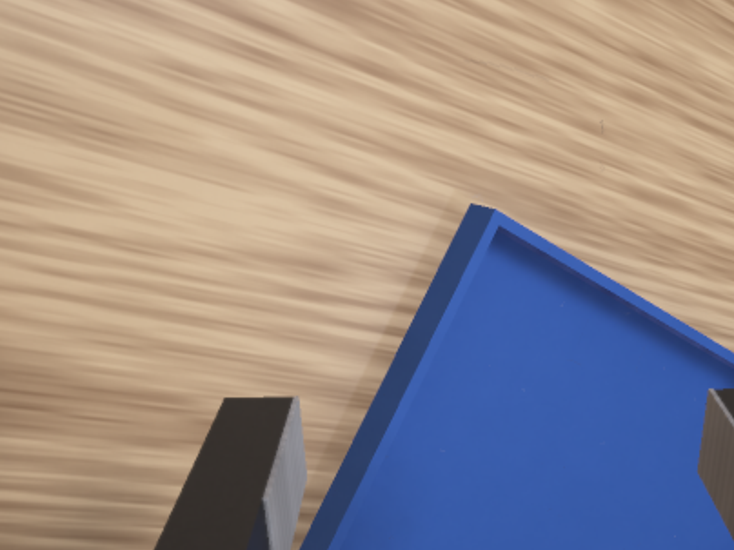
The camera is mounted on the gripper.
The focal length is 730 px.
Q1. If you measured from the camera, would point (306, 55) or point (627, 126) be closer?
A1. Point (306, 55)

Q2. Seen from the camera, which is farther off, point (611, 322) or point (206, 402)?
A2. Point (611, 322)

Q3. Figure out whether point (729, 294) or point (104, 314) is nearer the camera.
A3. Point (104, 314)

Q4. What's the depth to the tray @ (525, 494)? Round it.
A4. 27 centimetres

Q5. Tell me the distance between the camera and point (142, 396). Round it.
A5. 21 centimetres

Q6. Judging from the image, how far is point (729, 294) from point (142, 396)? Round it.
A6. 23 centimetres

